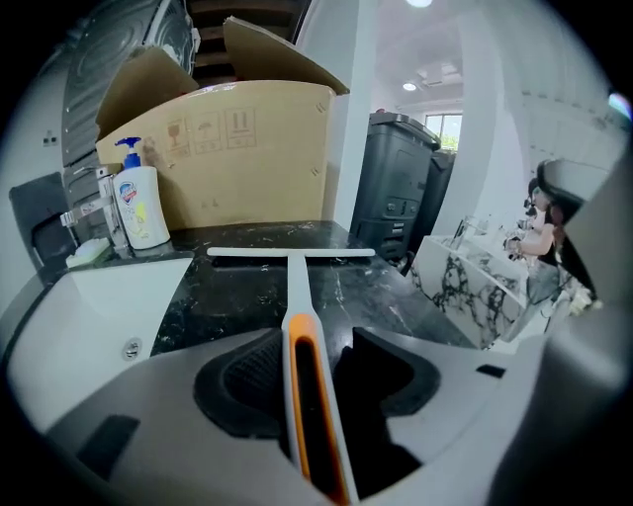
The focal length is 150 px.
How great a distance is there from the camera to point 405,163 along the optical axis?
0.69 metres

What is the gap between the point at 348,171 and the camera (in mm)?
535

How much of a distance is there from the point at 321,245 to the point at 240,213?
0.20 meters

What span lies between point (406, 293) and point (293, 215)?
27.0 cm

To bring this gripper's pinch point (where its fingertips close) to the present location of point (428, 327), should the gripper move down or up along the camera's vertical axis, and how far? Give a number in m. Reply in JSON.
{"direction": "down", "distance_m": 0.019}

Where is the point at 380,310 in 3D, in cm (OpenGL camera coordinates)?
(5.7, -5.4, -12.7)

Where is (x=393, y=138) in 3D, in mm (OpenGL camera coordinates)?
(379, 586, -605)

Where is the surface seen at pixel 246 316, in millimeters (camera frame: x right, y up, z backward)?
(-64, -57, -119)

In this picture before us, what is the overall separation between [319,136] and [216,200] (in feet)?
0.77

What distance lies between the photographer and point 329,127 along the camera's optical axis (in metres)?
0.24

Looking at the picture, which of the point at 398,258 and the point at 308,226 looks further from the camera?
the point at 398,258

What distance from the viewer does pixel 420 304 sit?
0.13m

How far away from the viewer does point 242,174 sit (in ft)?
0.79

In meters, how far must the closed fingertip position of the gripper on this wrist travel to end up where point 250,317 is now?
0.07

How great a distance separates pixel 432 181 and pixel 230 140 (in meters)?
1.35

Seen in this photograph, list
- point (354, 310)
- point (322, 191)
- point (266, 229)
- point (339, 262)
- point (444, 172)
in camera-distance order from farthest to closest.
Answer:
point (444, 172), point (322, 191), point (266, 229), point (339, 262), point (354, 310)

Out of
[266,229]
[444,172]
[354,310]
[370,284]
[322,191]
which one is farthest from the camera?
[444,172]

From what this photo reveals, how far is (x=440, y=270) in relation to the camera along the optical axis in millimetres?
490

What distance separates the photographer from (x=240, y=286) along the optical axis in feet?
0.49

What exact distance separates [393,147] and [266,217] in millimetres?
757

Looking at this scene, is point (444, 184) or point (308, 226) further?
point (444, 184)

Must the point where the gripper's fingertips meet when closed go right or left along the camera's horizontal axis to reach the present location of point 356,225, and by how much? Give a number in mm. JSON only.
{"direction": "right", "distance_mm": 213}

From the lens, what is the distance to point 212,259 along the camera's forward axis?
17.6cm

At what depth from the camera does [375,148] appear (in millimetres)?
654

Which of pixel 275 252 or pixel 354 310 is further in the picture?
pixel 275 252

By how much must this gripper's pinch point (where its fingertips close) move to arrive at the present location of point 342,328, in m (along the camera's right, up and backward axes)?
(0.011, -0.008, -0.003)

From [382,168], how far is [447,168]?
74.8cm
